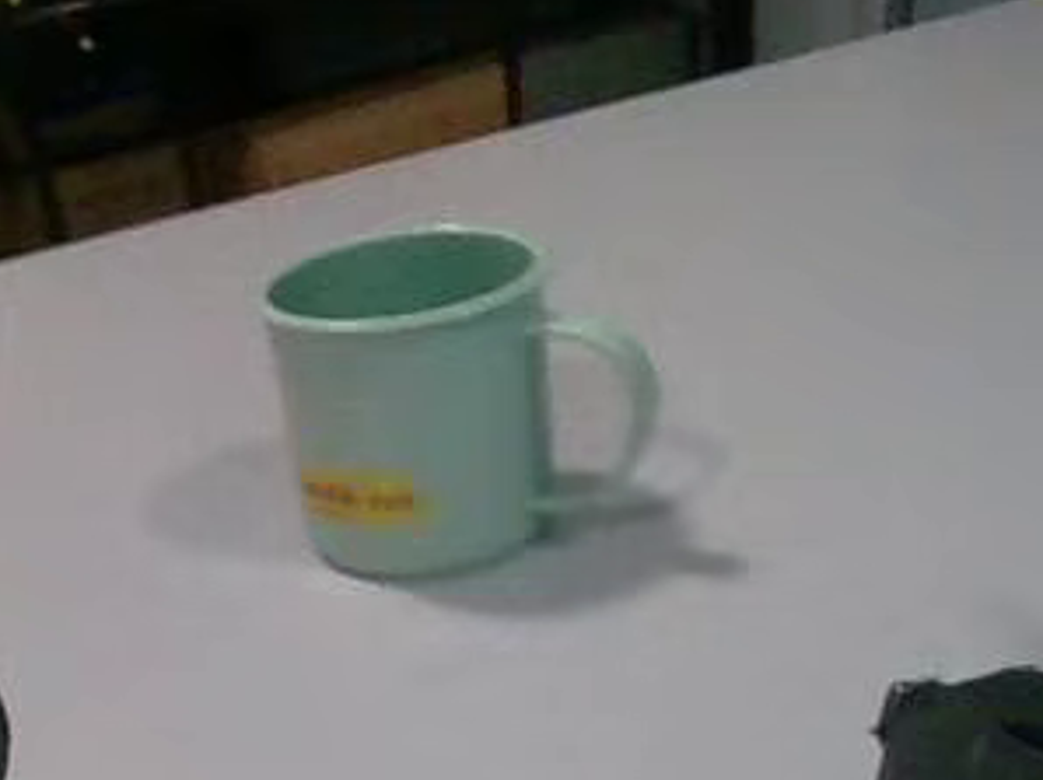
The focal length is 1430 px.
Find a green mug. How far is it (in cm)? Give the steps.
Location: (411, 403)
Opposite edges: (291, 428), (648, 358)
Apparent size = √((648 - 291)² + (428 - 358)²) = 364 px
Actual size ≈ 9.3 cm
Distance from the camera = focal length × actual size / apparent size = 1430 × 9.3 / 364 = 36.5 cm
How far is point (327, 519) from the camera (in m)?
0.383
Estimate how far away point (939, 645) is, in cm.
33.1
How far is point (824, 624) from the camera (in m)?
0.345
